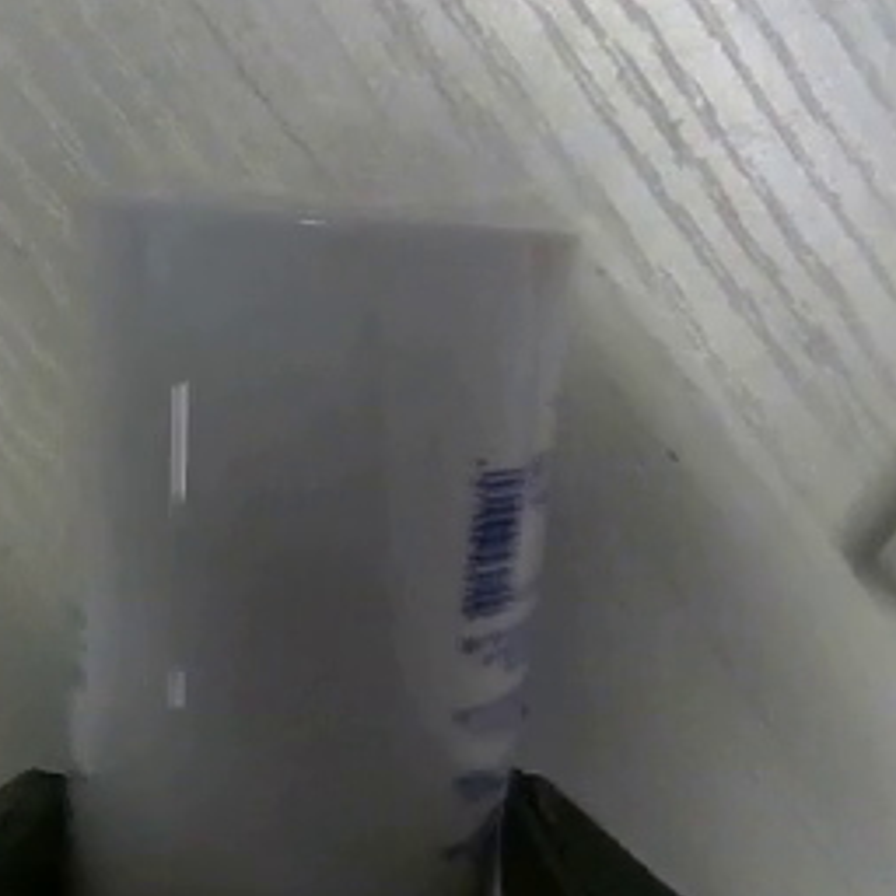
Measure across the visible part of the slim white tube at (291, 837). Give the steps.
True size ≈ 4.1 cm
Opposite edges: (73, 822), (492, 852)
Size in pixels = sqrt((492 - 73)^2 + (852 - 822)^2) = 420 px
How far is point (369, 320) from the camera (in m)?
0.108
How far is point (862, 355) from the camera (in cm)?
14.1
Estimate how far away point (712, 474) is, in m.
0.146
